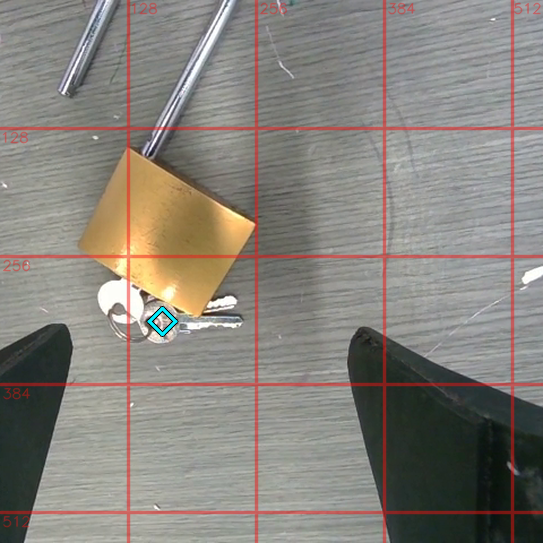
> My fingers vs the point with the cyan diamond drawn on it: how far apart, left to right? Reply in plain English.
Estimate: 1.9cm to the left.
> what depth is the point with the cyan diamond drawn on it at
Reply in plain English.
21.0cm or so.
